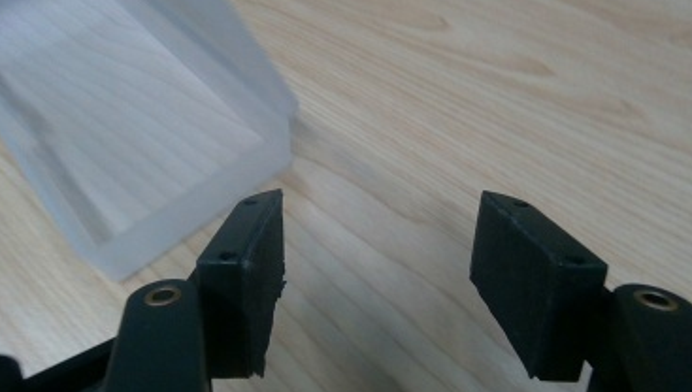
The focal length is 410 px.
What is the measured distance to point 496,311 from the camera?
0.288ft

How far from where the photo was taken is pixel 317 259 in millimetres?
126

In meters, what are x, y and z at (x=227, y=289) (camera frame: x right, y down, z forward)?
(-0.020, 0.016, 0.070)

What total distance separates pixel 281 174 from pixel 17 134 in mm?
105

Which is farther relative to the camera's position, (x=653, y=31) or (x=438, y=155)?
(x=653, y=31)

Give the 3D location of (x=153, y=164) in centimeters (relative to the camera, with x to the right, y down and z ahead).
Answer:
(-6.9, -1.1, 14.6)

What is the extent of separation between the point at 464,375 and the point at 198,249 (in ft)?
0.282

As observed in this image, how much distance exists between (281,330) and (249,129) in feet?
0.255

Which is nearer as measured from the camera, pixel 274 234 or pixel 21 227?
pixel 274 234

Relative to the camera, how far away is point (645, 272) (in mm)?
125

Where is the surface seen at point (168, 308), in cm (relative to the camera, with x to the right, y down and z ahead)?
(-2.8, 1.8, 6.3)

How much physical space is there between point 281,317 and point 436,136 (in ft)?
0.282

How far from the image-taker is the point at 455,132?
0.510ft

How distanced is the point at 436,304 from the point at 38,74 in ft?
0.610

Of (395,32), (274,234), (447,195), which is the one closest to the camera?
(274,234)

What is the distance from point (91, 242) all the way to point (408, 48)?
5.72 inches

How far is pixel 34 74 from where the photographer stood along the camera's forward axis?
6.78 inches

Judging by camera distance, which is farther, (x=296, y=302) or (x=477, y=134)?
(x=477, y=134)

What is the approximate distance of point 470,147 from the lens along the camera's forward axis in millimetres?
151

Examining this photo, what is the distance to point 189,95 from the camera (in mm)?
165

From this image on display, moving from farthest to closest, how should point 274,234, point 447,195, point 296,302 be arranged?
point 447,195, point 296,302, point 274,234

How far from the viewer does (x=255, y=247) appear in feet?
0.249

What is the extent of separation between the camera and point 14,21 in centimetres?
19.3
